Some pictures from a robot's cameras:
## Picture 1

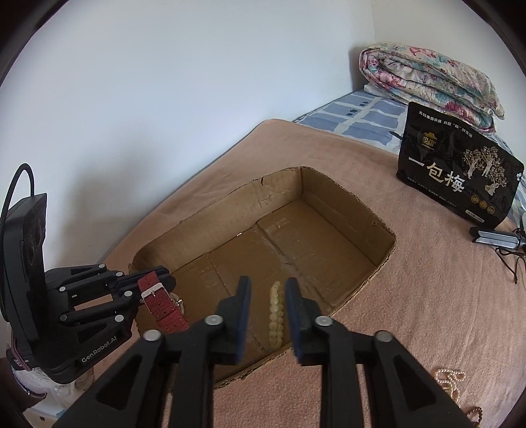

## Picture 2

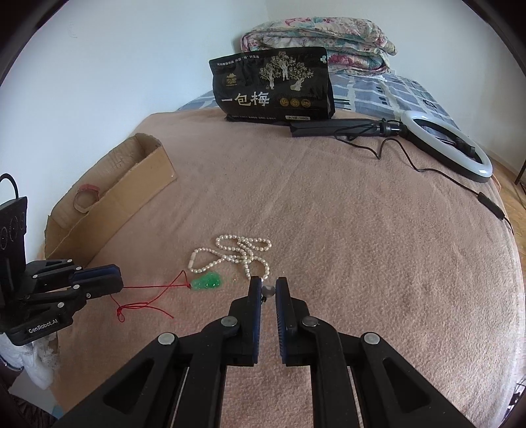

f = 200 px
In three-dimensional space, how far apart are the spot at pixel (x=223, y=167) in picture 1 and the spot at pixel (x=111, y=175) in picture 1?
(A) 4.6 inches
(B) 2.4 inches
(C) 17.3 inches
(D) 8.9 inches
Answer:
(D)
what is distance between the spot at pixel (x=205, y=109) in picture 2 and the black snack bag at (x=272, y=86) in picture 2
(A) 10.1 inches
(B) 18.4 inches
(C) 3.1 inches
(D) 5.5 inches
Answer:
(A)
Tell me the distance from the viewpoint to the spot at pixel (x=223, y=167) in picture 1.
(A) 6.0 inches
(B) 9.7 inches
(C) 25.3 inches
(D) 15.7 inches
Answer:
(D)
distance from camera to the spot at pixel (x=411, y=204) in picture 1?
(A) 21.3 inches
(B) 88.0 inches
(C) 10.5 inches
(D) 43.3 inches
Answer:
(C)
